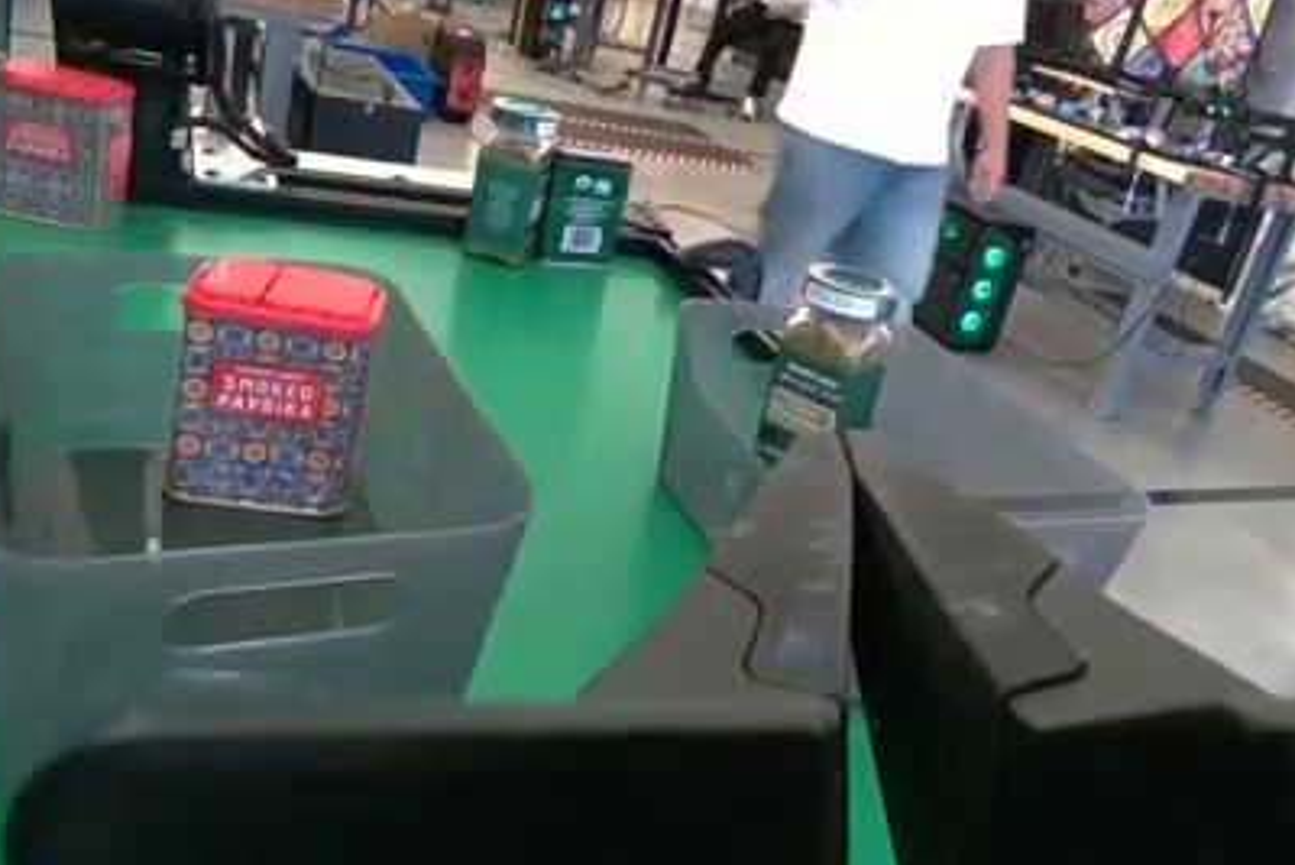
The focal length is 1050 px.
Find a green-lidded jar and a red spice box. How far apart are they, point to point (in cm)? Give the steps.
Green-lidded jar: pixel (830, 364), depth ≈ 48.9 cm
Red spice box: pixel (283, 319), depth ≈ 35.6 cm
Difference in the image plane ≈ 20.0 cm
Depth difference = 48.9 - 35.6 = 13.3 cm
Total distance = √(difference in the image plane² + depth difference²) = √(20.0² + 13.3²) = 24.0 cm
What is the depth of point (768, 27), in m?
4.603
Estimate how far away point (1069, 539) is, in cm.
39.5
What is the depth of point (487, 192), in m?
0.734
